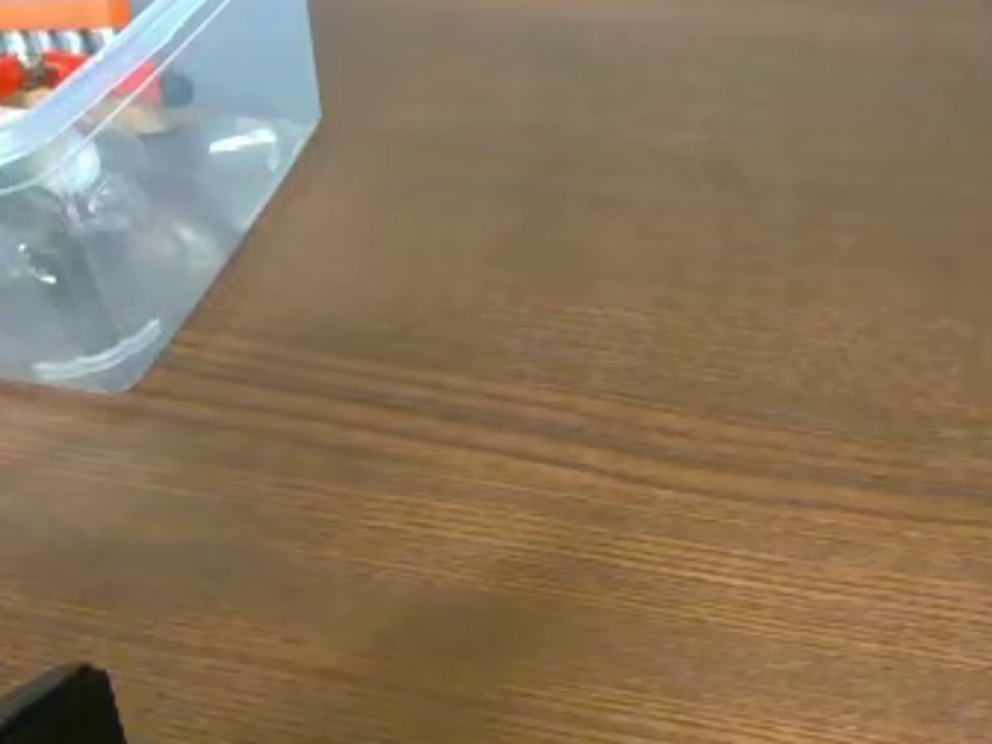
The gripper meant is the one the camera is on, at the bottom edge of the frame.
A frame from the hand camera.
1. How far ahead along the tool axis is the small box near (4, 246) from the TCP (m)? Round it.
0.17m in the pointing direction.
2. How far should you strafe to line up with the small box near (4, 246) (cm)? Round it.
15cm left, approximately.
